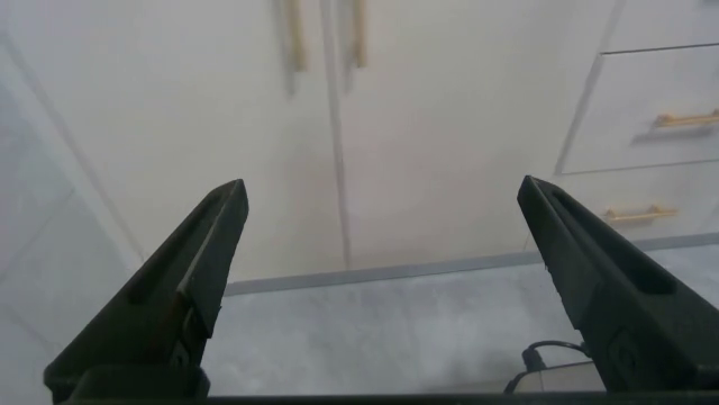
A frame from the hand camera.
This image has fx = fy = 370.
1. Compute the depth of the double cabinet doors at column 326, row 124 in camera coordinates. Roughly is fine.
57 cm
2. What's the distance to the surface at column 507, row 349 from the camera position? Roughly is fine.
75 cm
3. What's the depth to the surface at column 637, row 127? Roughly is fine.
64 cm
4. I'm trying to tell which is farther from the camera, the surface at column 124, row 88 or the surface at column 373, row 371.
the surface at column 373, row 371
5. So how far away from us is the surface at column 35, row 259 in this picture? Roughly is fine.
51 cm
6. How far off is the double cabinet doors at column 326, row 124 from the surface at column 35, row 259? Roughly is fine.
46 cm
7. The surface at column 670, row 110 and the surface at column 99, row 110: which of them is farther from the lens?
the surface at column 670, row 110
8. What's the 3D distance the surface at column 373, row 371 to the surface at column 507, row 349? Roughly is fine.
28 cm
